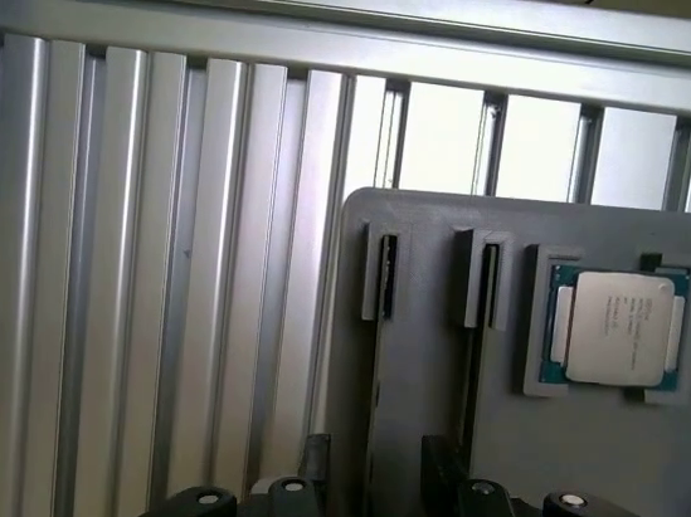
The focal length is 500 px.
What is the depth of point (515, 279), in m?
0.20
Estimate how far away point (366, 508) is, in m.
0.20
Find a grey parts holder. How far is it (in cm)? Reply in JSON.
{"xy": [444, 282], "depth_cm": 19.7}
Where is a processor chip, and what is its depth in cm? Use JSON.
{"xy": [621, 308], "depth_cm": 18.5}
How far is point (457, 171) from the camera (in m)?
0.20
